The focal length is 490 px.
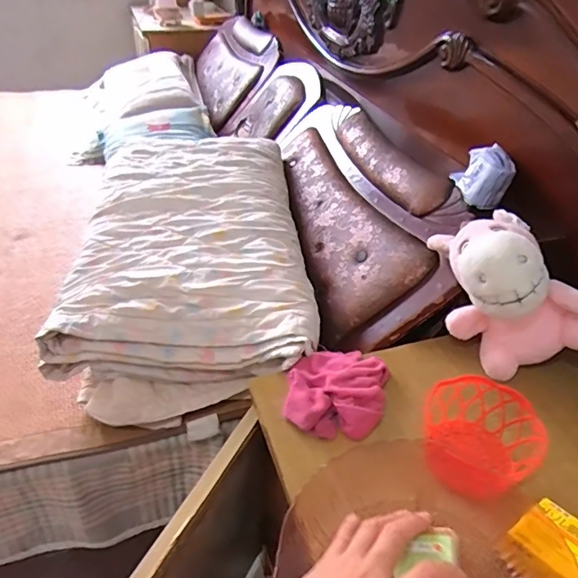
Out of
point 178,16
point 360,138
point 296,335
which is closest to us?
point 296,335

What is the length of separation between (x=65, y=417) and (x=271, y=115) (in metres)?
0.940

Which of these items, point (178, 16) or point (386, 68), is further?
point (178, 16)

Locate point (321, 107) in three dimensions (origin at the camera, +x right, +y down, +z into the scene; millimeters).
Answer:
(80, -449, 1205)

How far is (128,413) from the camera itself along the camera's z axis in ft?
2.343

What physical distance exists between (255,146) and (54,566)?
88.9 cm

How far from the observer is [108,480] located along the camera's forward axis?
0.745m

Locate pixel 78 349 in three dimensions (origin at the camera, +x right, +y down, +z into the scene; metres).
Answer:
(-0.300, 0.086, 0.692)

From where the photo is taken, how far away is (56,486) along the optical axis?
71.8cm

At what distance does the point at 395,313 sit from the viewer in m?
0.776

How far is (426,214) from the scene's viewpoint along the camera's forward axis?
83.8 centimetres

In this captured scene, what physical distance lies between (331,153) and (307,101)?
0.929ft

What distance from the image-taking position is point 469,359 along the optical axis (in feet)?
2.381

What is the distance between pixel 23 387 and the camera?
801 millimetres

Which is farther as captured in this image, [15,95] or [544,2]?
[15,95]

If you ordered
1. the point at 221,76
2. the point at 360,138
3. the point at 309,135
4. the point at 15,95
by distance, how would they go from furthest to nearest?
the point at 15,95 → the point at 221,76 → the point at 309,135 → the point at 360,138

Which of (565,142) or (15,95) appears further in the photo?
(15,95)

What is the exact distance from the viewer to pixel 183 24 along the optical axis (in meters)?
2.205

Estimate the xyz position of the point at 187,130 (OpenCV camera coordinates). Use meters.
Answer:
(-0.297, -0.466, 1.431)

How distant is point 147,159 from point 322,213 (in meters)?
0.383

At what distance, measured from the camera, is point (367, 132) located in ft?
3.355

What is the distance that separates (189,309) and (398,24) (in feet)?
2.658

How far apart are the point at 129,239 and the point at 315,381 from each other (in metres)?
0.419
